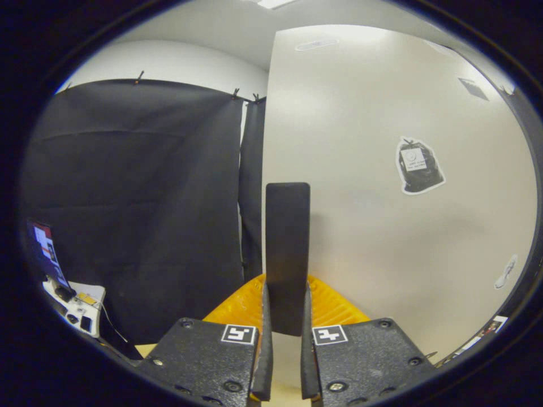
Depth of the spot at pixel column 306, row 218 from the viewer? 4.8 inches
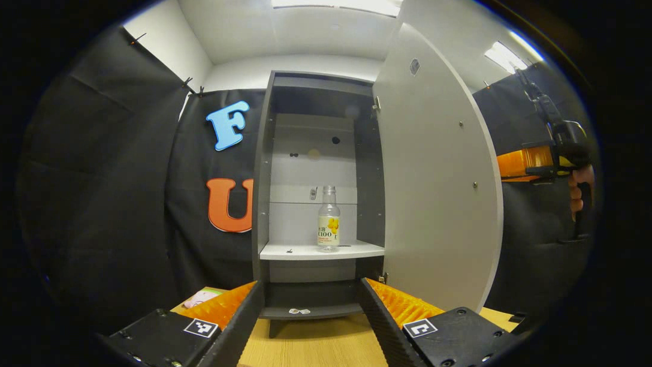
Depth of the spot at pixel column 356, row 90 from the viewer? 23.4 inches
